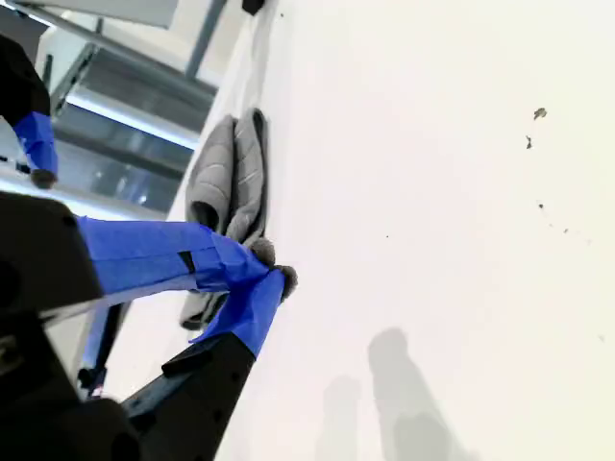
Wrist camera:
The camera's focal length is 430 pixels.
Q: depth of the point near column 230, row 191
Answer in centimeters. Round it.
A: approximately 32 cm
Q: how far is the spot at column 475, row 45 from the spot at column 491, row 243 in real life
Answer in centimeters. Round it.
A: approximately 8 cm
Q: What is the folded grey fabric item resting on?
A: A white surface
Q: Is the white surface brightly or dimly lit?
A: Very brightly lit
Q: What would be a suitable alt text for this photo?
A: A black gripper with blue-taped fingers beside a folded grey cloth item on a white tabletop.
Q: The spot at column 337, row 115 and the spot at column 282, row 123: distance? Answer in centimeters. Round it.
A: approximately 8 cm
